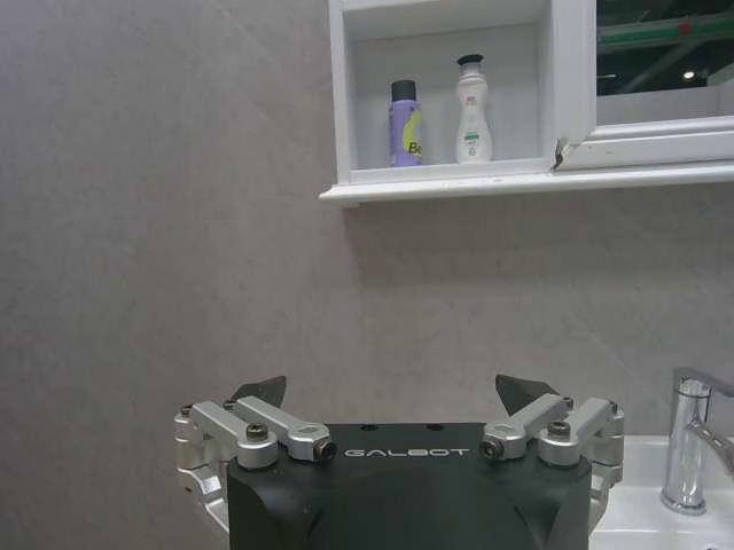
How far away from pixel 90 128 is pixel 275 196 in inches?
12.99

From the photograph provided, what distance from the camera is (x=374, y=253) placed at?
0.675m

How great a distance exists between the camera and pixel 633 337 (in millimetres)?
634

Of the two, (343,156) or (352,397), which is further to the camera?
(352,397)

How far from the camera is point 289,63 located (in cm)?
66.0

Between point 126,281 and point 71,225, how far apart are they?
0.133 metres

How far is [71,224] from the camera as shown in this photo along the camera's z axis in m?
0.728

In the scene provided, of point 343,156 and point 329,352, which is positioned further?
point 329,352

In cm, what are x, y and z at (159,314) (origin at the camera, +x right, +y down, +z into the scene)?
(-35.1, 5.7, 72.7)

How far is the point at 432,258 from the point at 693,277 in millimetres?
363

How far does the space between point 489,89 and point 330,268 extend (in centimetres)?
34.5

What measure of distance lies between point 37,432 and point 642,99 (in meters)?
1.084

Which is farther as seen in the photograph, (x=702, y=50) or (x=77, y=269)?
(x=77, y=269)

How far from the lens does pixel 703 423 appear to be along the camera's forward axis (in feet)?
1.797

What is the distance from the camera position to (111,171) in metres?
0.710

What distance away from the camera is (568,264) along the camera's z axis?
63.7 centimetres

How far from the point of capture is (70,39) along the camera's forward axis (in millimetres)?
694

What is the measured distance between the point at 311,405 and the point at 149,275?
0.339 meters

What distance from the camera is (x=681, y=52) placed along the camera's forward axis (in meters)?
0.538

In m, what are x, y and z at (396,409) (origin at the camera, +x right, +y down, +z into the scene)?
(0.038, 0.203, 0.695)

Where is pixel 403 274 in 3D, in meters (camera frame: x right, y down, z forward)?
(0.047, -0.009, 0.672)
